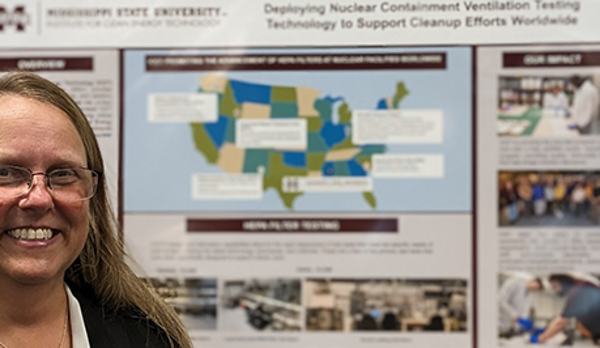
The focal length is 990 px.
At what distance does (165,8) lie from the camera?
2492 millimetres

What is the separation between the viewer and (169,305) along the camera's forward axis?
5.53ft

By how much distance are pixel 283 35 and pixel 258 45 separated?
0.07 metres

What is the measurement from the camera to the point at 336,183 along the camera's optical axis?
247 cm

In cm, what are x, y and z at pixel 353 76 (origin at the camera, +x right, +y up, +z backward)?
(13, 24, -248)

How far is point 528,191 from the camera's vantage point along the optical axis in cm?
246

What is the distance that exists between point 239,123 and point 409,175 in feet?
1.45

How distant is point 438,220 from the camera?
2471 mm

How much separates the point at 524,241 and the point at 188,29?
98cm

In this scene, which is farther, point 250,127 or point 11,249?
point 250,127

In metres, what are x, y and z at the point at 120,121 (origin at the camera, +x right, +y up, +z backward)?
(-0.46, 0.14, -2.50)

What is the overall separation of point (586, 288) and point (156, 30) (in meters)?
1.23

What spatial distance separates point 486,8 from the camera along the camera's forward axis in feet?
8.11

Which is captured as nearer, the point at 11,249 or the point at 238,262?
the point at 11,249

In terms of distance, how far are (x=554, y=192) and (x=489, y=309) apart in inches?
12.7

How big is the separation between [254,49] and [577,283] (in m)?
0.97

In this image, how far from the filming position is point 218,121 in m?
2.49

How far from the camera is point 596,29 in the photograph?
2.46m

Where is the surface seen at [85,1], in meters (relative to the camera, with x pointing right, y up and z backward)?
(-0.55, 0.44, -2.50)

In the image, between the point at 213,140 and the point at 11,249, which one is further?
the point at 213,140

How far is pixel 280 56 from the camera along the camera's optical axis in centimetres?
248
